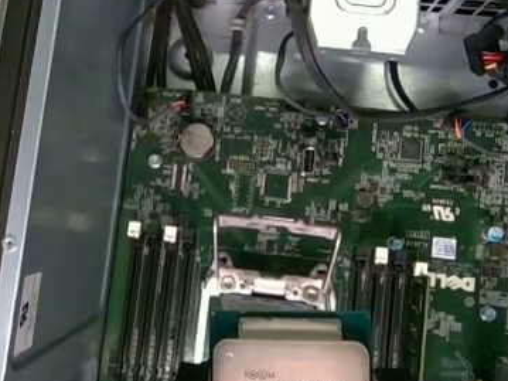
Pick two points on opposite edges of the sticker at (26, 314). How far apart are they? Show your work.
Real size ≈ 3.0 cm
Edges: (22, 351), (32, 274)
Size in the image = sqrt((32 - 22)^2 + (351 - 274)^2) = 78 px
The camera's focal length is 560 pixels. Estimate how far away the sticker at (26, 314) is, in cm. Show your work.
Distance = focal length * real size / size in the image = 560 * 3.0 / 78 = 21.5 cm
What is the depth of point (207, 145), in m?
0.32
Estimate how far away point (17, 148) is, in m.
0.18
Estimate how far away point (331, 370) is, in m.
0.14
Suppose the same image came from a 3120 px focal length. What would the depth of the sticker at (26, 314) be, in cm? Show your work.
Distance = focal length * real size / size in the image = 3120 * 3.0 / 78 = 120.0 cm
